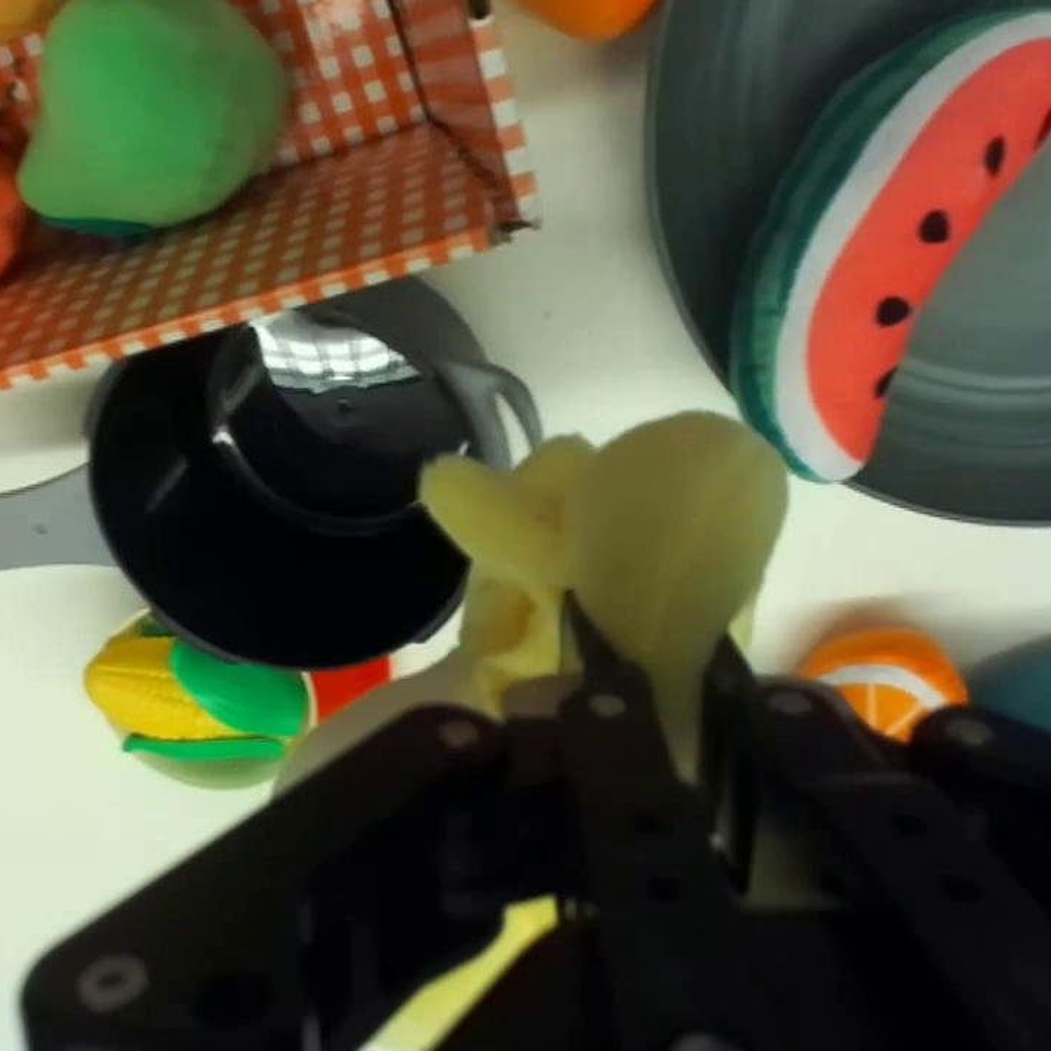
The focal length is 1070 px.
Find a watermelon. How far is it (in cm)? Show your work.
Pixel: (927, 136)
Edge pixels: (799, 151), (956, 251)
Apparent size = √((956 - 799)² + (251 - 151)²) = 186 px
True size ≈ 4.9 cm
Depth = focal length · true size / apparent size = 1070 · 4.9 / 186 = 28.2 cm
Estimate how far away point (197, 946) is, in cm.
8.9
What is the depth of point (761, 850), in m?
0.12
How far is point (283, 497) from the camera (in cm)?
38.6
